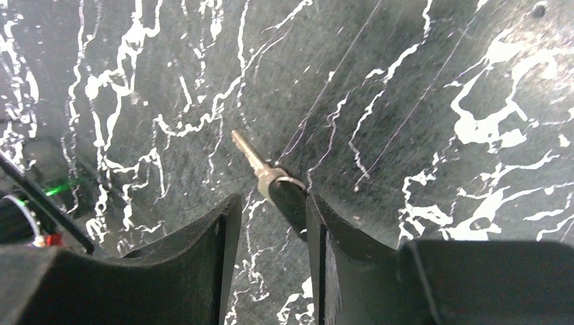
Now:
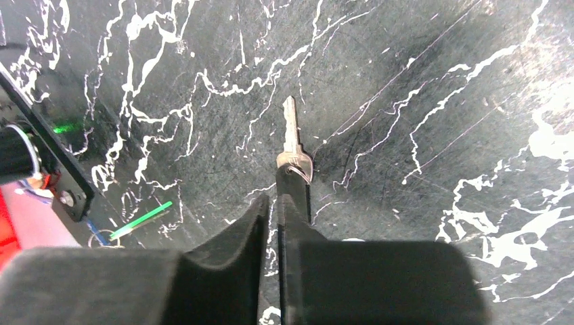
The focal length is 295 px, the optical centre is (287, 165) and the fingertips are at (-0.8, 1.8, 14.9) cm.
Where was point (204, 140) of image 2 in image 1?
[174, 180]
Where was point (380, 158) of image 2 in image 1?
[329, 169]
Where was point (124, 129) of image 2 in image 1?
[104, 182]
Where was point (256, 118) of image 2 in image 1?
[213, 152]
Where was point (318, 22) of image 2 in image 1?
[243, 54]
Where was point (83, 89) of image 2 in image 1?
[62, 151]
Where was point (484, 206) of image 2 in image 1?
[434, 199]
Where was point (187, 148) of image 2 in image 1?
[162, 190]
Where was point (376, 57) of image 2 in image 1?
[300, 77]
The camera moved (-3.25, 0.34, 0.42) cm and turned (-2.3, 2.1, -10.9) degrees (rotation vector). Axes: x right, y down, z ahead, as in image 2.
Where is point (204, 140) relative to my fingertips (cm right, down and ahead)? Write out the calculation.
Match in image 1: (174, 180)
Lens distortion: small
With the camera's turn undone = (174, 180) rotated by (2.3, -2.1, 10.9) degrees = (162, 145)
Parallax in x = 162 - 204 = -42 px
Pixels from centre = 162 - 287 = -125 px
Depth = (focal length * move right - pixels from centre * move ahead) / parallax = (295 * (-3.25) - (-125) * 0.42) / (-42) = (-958.75 - (-52.5)) / (-42) = -906.25 / (-42) = 21.6 cm
Right of the camera = (x - centre x) * depth / focal length = (204 - 287) * 21.6 / 295 = -6.1 cm
Down from the camera = (y - centre y) * depth / focal length = (140 - 165) * 21.6 / 295 = -1.8 cm
Offset = (right, down, depth) - fingertips = (-6.1, -1.8, 21.6) - (-0.8, 1.8, 14.9) = (-5.3, -3.6, 6.7) cm
Between the fingers? no
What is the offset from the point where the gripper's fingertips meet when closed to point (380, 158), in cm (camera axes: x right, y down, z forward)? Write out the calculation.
Match in image 1: (329, 169)
Lens distortion: small
With the camera's turn undone = (329, 169) rotated by (2.3, -2.1, 10.9) degrees = (318, 164)
Parallax in x = 318 - 380 = -62 px
Pixels from centre = 318 - 287 = 31 px
Depth = (focal length * move right - pixels from centre * move ahead) / parallax = (295 * (-3.25) - 31 * 0.42) / (-62) = (-958.75 - 13.02) / (-62) = -971.77 / (-62) = 15.7 cm
Right of the camera = (x - centre x) * depth / focal length = (380 - 287) * 15.7 / 295 = 4.9 cm
Down from the camera = (y - centre y) * depth / focal length = (158 - 165) * 15.7 / 295 = -0.4 cm
Offset = (right, down, depth) - fingertips = (4.9, -0.4, 15.7) - (-0.8, 1.8, 14.9) = (5.7, -2.2, 0.8) cm
Between the fingers? no
